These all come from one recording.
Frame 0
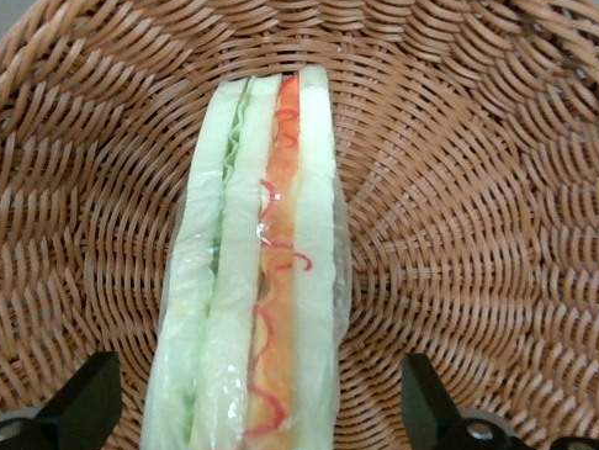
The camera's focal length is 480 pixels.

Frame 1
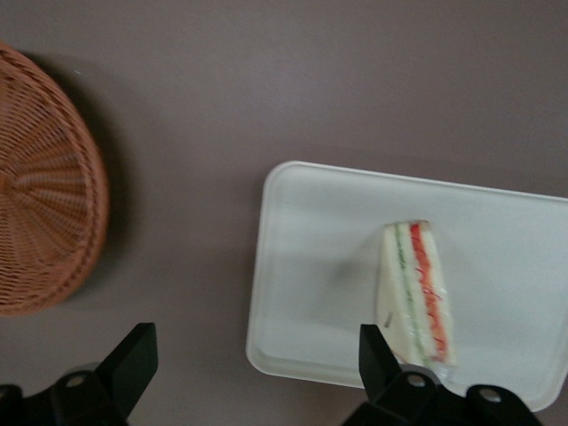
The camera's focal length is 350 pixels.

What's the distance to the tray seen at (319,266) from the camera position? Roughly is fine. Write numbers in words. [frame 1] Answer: Sixteen inches
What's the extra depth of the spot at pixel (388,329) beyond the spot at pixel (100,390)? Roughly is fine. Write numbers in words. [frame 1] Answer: Ten inches
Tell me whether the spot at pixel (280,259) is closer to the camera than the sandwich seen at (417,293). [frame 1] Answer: Nope
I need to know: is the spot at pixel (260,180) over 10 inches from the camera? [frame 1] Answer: Yep
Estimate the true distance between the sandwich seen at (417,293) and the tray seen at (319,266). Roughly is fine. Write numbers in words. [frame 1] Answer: Four inches
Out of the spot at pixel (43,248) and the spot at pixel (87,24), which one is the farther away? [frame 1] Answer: The spot at pixel (43,248)
